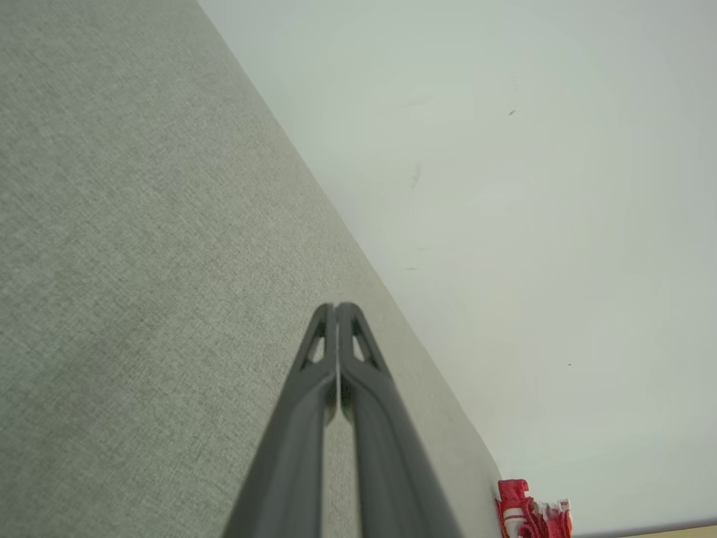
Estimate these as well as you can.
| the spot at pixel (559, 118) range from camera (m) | 0.536 |
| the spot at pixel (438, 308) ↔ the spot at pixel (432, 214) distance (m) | 0.214 |
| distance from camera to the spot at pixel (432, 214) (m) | 0.637 |
